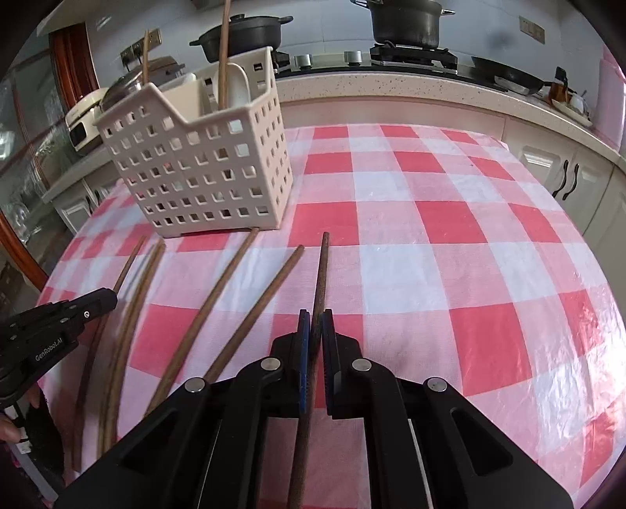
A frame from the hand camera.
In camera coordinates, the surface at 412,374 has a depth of 11.4 centimeters.
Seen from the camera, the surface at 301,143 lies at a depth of 33.2 centimeters.
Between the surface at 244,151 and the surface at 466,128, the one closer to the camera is the surface at 244,151.
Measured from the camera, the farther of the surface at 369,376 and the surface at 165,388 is the surface at 165,388.
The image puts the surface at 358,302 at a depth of 14.9 centimeters.
